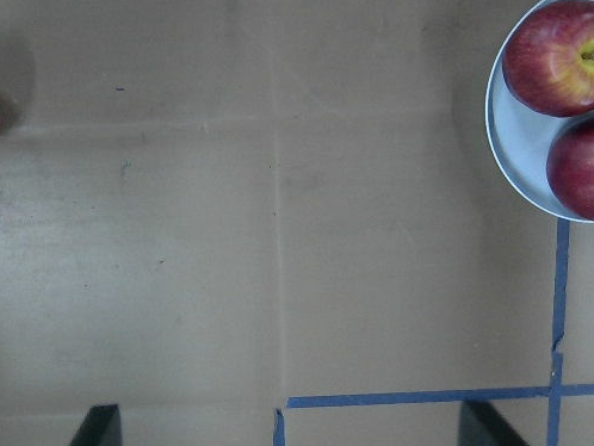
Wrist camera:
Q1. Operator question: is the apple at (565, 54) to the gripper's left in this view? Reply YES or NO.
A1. NO

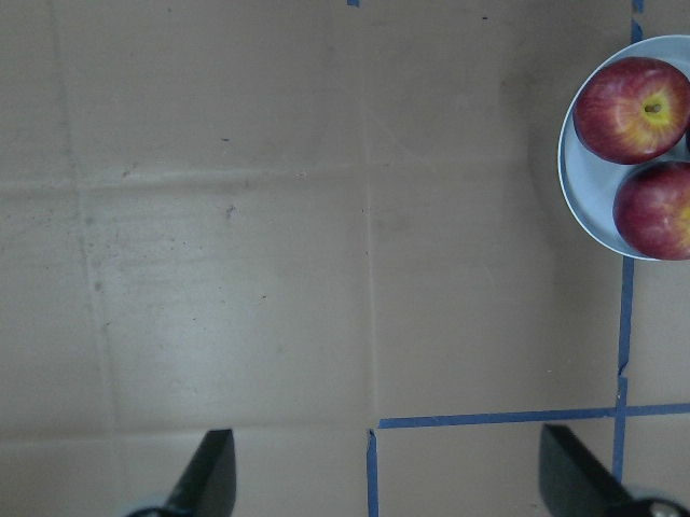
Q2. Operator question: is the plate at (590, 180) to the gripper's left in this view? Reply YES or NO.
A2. NO

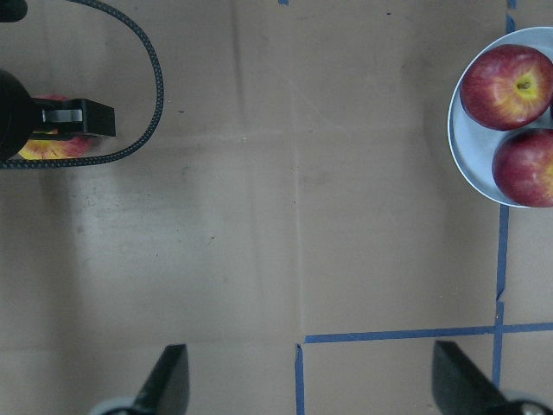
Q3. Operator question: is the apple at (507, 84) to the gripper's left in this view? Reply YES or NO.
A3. NO

